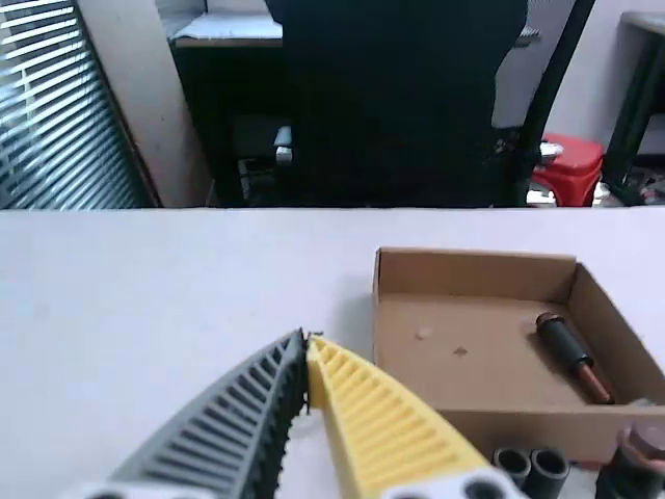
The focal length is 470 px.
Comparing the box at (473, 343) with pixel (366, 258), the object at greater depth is pixel (366, 258).
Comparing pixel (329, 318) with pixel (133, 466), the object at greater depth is pixel (329, 318).
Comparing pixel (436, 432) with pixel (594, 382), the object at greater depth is pixel (594, 382).
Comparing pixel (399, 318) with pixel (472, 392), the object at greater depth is pixel (399, 318).
